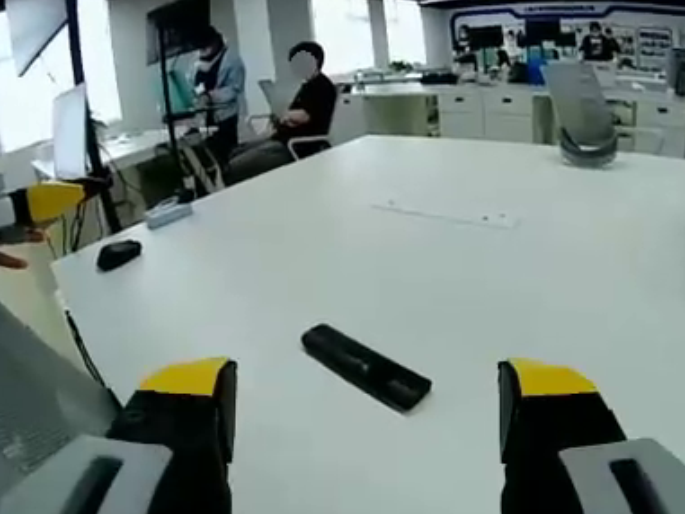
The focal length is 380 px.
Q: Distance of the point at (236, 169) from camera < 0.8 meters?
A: No
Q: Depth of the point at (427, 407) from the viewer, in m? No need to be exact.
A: 0.32 meters
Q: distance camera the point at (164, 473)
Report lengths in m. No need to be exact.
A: 0.07 meters
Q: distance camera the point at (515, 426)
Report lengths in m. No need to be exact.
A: 0.09 meters
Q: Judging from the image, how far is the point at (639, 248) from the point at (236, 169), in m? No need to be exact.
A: 1.81 meters
